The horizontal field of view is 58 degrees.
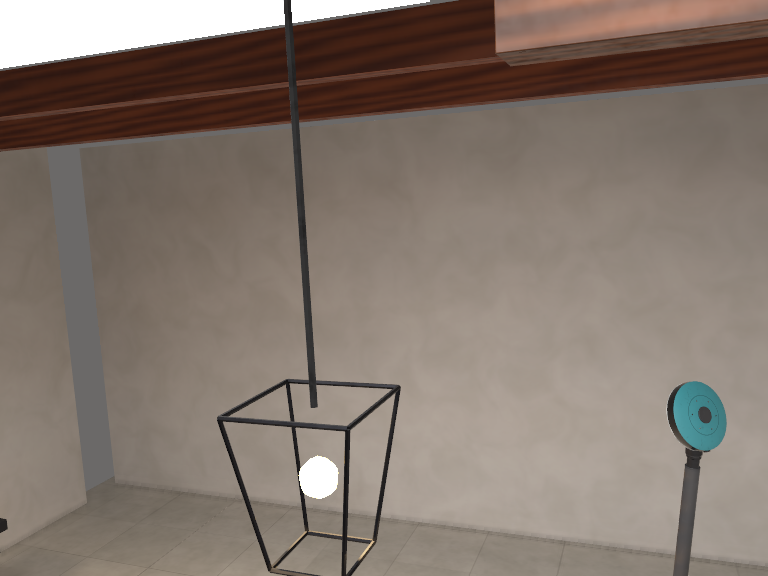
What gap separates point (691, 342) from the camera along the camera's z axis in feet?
15.958

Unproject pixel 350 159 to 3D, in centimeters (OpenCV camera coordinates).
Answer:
(-27.2, -104.3, 558.5)

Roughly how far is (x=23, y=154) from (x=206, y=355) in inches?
91.76

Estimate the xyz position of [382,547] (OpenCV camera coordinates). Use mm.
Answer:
(-12, 2053, 5443)

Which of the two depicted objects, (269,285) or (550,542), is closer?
(550,542)

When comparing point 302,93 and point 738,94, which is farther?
point 738,94

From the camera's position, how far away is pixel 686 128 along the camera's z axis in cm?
468.3

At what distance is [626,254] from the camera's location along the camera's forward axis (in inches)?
194.29

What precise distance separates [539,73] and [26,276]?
4.657 m

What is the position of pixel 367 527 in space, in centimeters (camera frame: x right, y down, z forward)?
(-13.9, 201.4, 578.5)

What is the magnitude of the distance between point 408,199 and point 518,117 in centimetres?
104.6

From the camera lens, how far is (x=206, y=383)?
6413 mm

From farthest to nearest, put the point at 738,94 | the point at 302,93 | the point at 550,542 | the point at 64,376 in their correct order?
the point at 64,376 → the point at 550,542 → the point at 738,94 → the point at 302,93

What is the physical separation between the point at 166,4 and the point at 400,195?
405.4 centimetres

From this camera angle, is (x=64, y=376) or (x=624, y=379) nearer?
(x=624, y=379)

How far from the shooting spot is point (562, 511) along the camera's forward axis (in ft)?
17.625

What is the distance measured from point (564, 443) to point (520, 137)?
7.704 ft

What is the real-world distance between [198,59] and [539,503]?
4.197 metres

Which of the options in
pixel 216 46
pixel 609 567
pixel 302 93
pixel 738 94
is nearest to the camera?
pixel 216 46

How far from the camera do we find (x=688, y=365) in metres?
4.893

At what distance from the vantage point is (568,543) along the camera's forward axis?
5.358 metres

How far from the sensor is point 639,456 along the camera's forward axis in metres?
5.104

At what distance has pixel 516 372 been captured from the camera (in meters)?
5.345
